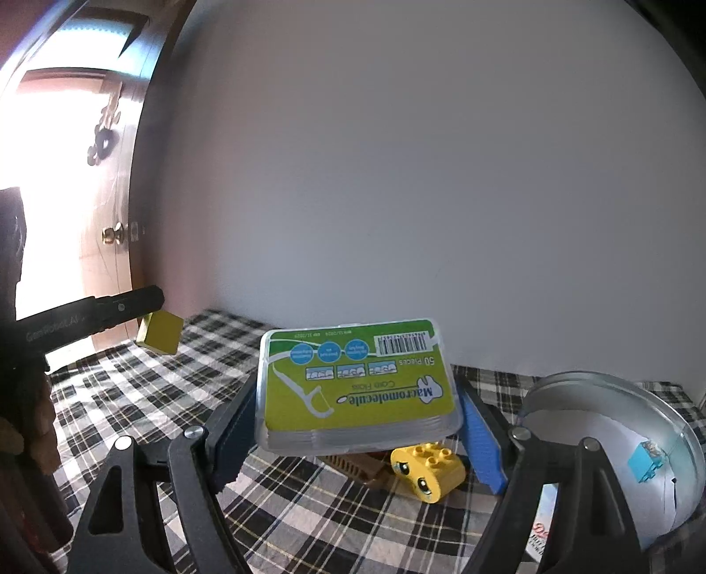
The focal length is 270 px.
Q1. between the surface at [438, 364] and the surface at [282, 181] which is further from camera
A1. surface at [282, 181]

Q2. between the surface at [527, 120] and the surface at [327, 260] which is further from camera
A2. surface at [327, 260]

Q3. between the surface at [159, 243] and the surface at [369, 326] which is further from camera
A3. surface at [159, 243]

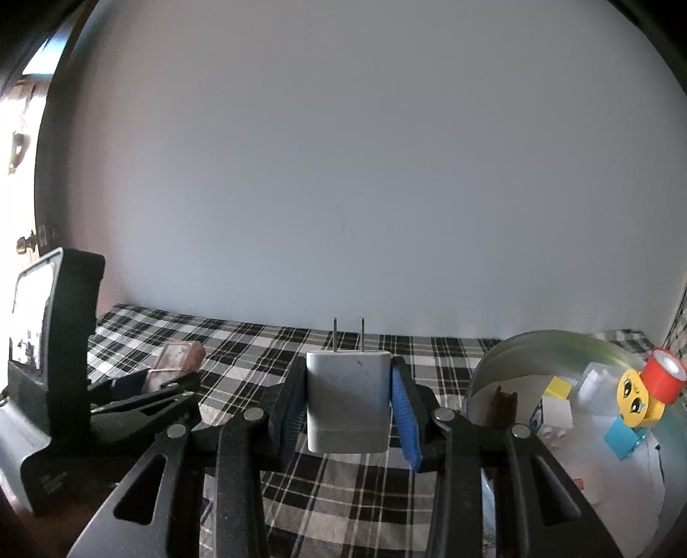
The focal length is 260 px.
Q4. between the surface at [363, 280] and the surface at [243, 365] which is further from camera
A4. surface at [363, 280]

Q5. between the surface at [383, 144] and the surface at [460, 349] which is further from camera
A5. surface at [460, 349]

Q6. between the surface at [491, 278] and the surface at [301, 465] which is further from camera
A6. surface at [491, 278]

